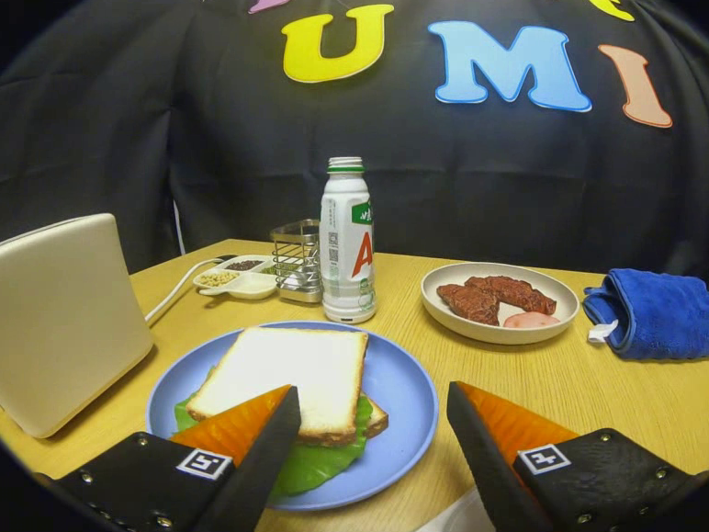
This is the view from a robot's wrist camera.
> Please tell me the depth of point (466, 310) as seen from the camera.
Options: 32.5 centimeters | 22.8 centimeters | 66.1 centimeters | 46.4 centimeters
32.5 centimeters
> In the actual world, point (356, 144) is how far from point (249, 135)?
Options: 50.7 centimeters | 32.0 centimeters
32.0 centimeters
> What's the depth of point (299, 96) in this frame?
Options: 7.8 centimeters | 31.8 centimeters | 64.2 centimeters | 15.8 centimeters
64.2 centimeters
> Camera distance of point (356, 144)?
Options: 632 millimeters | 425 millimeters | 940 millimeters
632 millimeters
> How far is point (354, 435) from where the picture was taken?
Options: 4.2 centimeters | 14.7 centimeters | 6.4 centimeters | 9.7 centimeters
14.7 centimeters
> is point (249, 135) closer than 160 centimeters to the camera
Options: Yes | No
Yes
